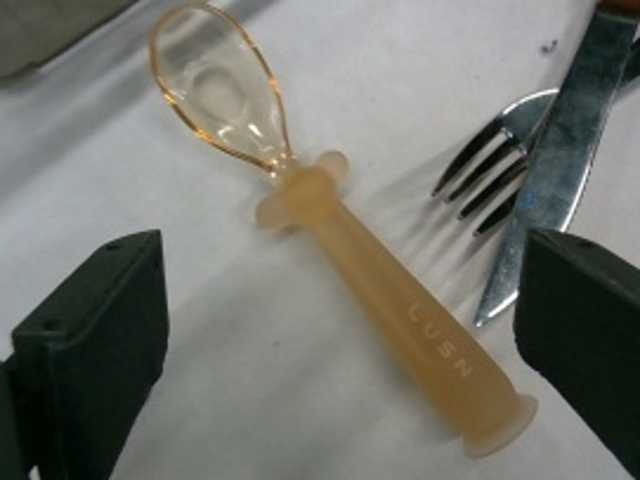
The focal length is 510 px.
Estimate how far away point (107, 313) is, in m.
0.072
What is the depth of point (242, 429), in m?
0.123
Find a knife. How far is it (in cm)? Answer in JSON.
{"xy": [551, 190], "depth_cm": 14.0}
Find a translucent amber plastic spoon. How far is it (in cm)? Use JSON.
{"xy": [216, 81], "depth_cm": 14.3}
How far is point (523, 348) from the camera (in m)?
0.098
